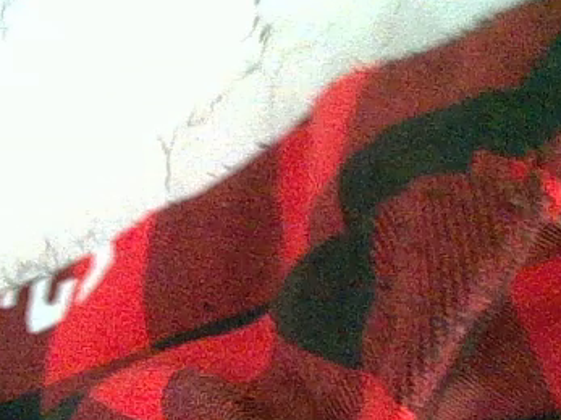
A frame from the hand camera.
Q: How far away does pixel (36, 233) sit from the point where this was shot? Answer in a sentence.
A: The camera is 23.7 centimetres from pixel (36, 233).
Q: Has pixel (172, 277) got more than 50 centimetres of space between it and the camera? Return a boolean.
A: False
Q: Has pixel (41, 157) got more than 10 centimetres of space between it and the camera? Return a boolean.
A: True
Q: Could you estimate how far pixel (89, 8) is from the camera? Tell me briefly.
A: Close to 22.0 centimetres.
